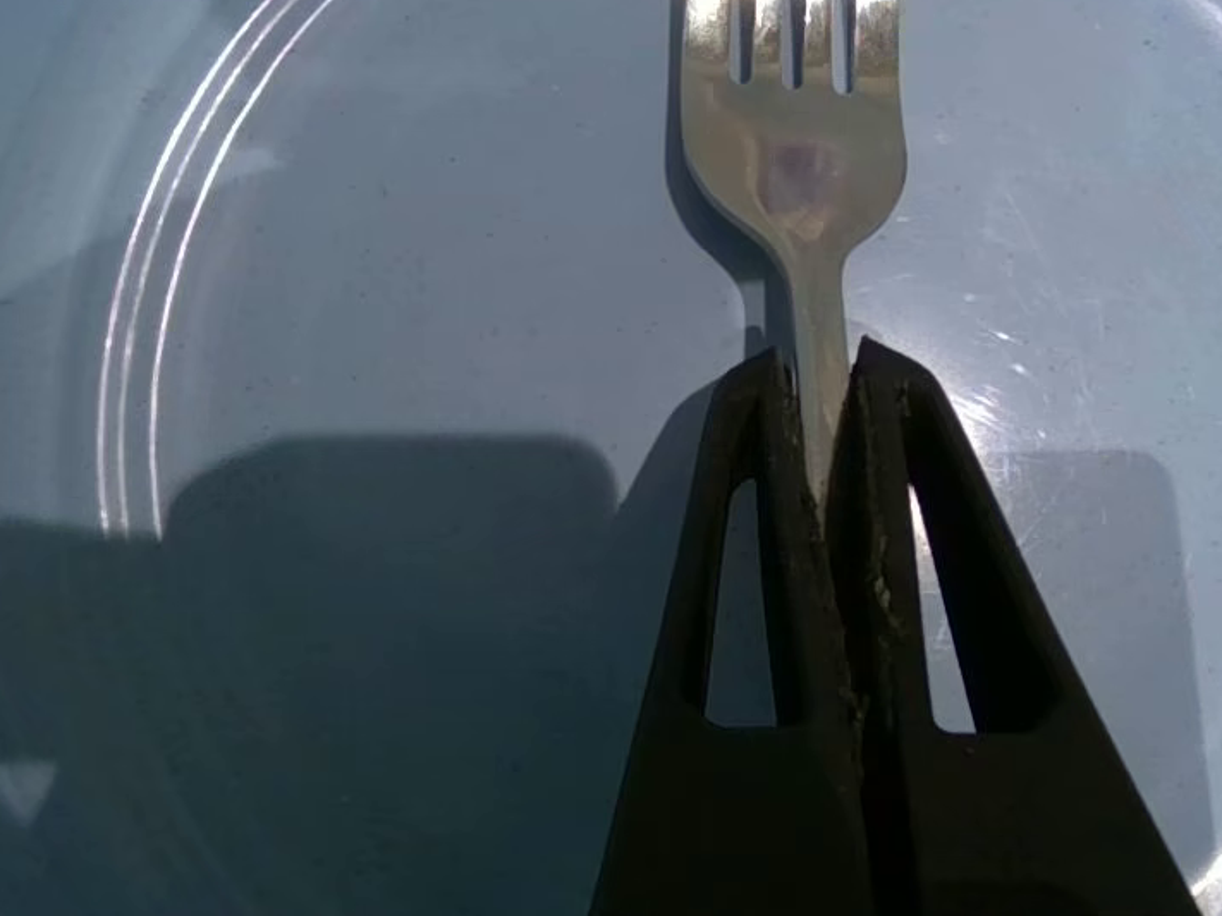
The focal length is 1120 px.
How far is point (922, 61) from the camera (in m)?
0.132
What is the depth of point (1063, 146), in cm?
13.2
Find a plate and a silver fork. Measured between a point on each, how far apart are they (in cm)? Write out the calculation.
Plate: pixel (296, 296), depth ≈ 12.9 cm
Silver fork: pixel (793, 141), depth ≈ 12.7 cm
Gap across the image ≈ 6.0 cm
Depth gap = 12.9 − 12.7 = 0.2 cm
Straight-line distance = √(gap across the image² + depth gap²) = √(6.0² + 0.2²) = 6.0 cm
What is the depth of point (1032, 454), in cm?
12.9
